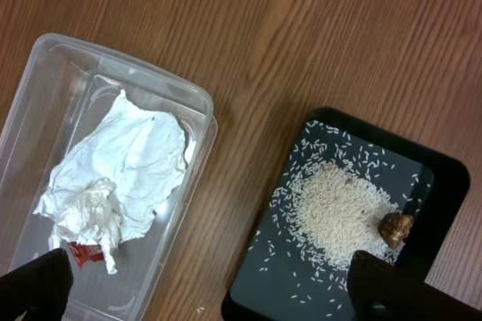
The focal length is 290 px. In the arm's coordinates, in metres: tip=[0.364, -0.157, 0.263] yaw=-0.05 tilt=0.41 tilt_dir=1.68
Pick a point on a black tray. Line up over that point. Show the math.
Black tray: at (259, 300)
Spot straight below the gripper: (223, 182)
Gap right in the image ≈ 0.046 m
Gap up in the image ≈ -0.148 m
Image right, in the arm's axes = (cos(yaw), sin(yaw)) = (cos(-0.05), sin(-0.05)) = (0.999, -0.050)
Image up, in the arm's axes = (-sin(yaw), cos(yaw)) = (0.050, 0.999)
Move = gap right × image right + gap up × image up = 0.046 × (0.999, -0.050) + (-0.148) × (0.050, 0.999) = (0.039, -0.150) m
New position = tip + move = (0.364, -0.157) + (0.039, -0.150) = (0.403, -0.307) m
Length of the move = √(0.039² + (-0.150)²) = 0.155 m
Lined up before moving (within 0.02 m)? 0.155 ≥ 0.02, so no
